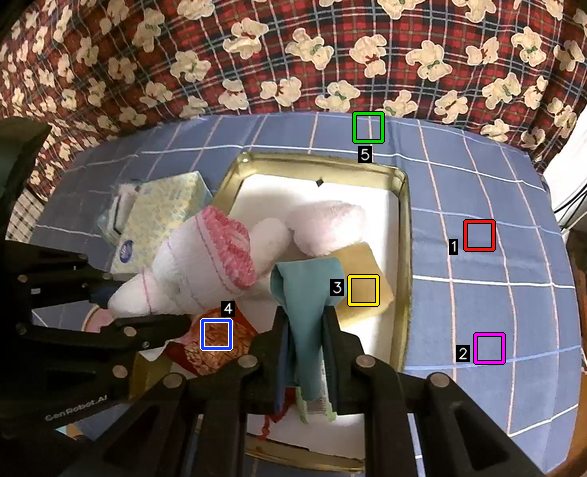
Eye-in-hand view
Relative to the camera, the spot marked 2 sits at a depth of 7.0 inches.
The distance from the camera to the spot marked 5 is 14.2 inches.
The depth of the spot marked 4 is 7.0 inches.
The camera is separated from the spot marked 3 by 7.2 inches.
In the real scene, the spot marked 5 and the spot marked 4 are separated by 14.4 inches, point to point.
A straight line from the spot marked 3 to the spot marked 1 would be 7.7 inches long.
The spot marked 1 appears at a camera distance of 9.6 inches.
